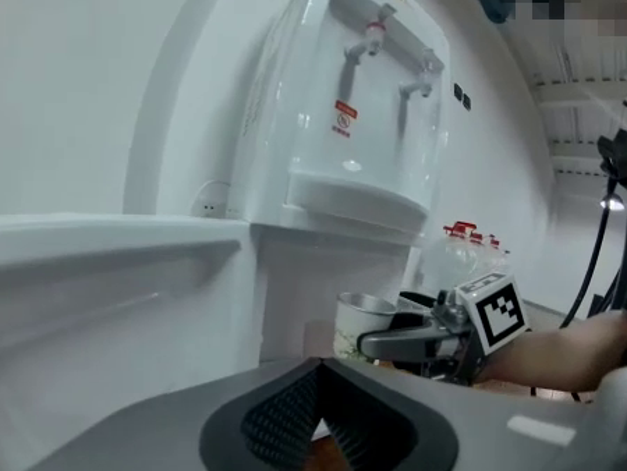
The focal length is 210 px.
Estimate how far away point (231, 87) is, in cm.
47.6
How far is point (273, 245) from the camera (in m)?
0.267
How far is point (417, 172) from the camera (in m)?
0.315
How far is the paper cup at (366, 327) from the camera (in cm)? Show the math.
True span ≈ 5.6 cm
Edge pixels: (336, 324), (385, 330)
Apparent span = √((385 − 336)² + (330 − 324)²) = 49 px
Depth = focal length × true span / apparent span = 210 × 5.6 / 49 = 24.0 cm
